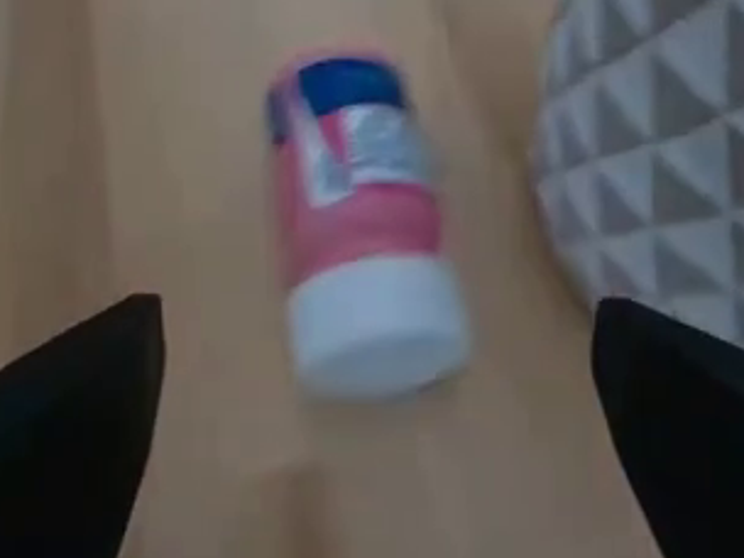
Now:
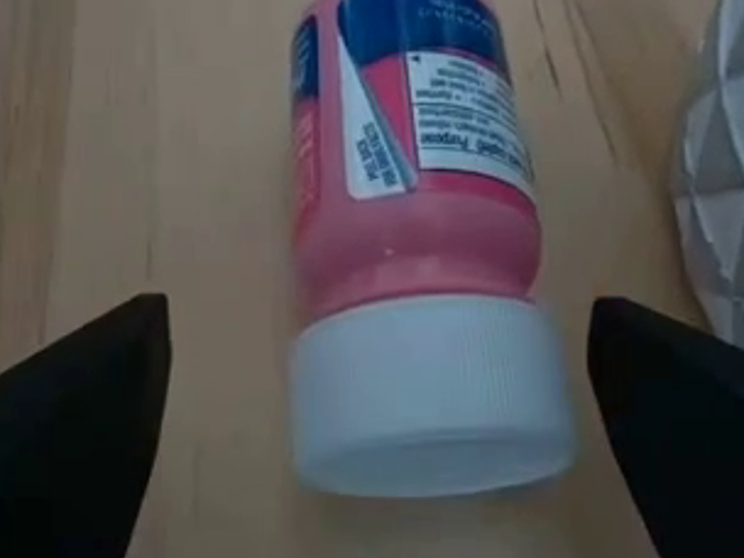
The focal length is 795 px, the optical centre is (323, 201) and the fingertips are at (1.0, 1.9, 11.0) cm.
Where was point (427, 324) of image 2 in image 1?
[370, 276]
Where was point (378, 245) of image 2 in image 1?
[335, 232]
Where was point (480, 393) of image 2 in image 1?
[408, 313]
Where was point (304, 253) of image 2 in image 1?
[290, 242]
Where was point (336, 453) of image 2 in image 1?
[322, 362]
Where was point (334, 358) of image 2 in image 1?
[315, 304]
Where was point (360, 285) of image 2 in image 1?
[327, 257]
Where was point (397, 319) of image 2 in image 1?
[352, 275]
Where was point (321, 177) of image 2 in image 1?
[295, 193]
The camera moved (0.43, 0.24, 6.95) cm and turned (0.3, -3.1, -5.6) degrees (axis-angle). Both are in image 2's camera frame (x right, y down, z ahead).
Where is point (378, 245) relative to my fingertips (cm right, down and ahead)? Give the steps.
Same point in image 1: (335, 232)
Lens distortion: small
Corrected for the turn = (335, 232) rotated by (-0.3, 3.1, 5.6) degrees = (375, 239)
Disparity in y = 239 - 245 = -6 px, too small to triangulate
Depth ≈ 10.1 cm
Right of the camera = (x - centre x) · depth / focal length = (378 - 323) · 10.1 / 795 = 0.7 cm
Down from the camera = (y - centre y) · depth / focal length = (245 - 201) · 10.1 / 795 = 0.6 cm
Offset = (right, down, depth) - fingertips = (0.7, 0.6, 10.1) - (1.0, 1.9, 11.0) = (-0.3, -1.3, -0.9) cm
Between the fingers? maybe
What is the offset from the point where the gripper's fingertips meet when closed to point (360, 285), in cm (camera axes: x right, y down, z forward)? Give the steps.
Same point in image 1: (327, 257)
Lens distortion: small
Corrected for the turn = (327, 257) rotated by (-0.3, 3.1, 5.6) degrees = (364, 263)
Disparity in y = 263 - 285 = -22 px
Pixels from centre = 263 - 201 = 62 px
Depth = (focal length · move down - pixels from centre · move ahead) / disparity = (795 · 0.24 - 62 · 6.95) / (-22) = (190.8 - 430.9) / (-22) = -240.1 / (-22) = 10.9 cm
Right of the camera = (x - centre x) · depth / focal length = (360 - 323) · 10.9 / 795 = 0.5 cm
Down from the camera = (y - centre y) · depth / focal length = (285 - 201) · 10.9 / 795 = 1.2 cm
Offset = (right, down, depth) - fingertips = (0.5, 1.2, 10.9) - (1.0, 1.9, 11.0) = (-0.5, -0.7, -0.1) cm
Between the fingers? yes
